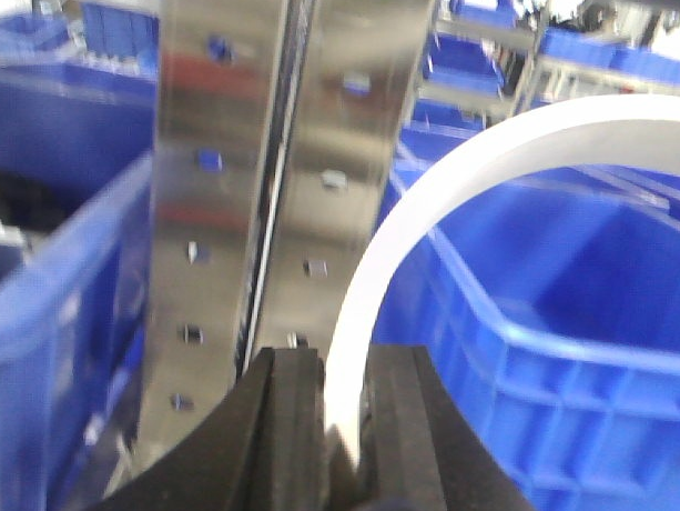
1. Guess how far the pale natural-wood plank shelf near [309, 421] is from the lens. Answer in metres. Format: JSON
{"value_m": null}
2. Does this frame include the blue bin? Format: JSON
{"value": true}
